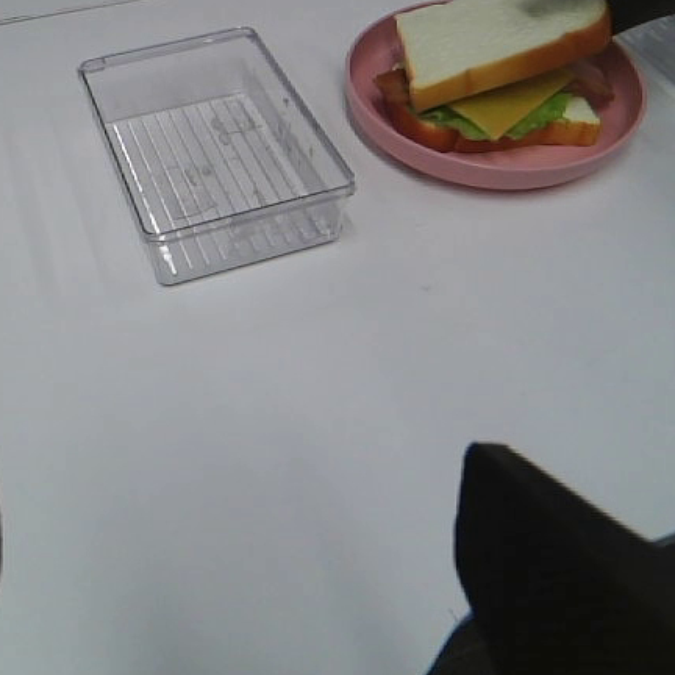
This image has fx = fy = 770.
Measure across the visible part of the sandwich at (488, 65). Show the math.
True size: about 15.4 cm
Edges: (384, 72), (591, 59)
Size in pixels = sqrt((591 - 384)^2 + (72 - 59)^2) = 207 px
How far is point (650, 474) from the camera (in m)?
0.386
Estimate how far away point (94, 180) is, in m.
0.537
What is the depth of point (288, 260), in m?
0.485
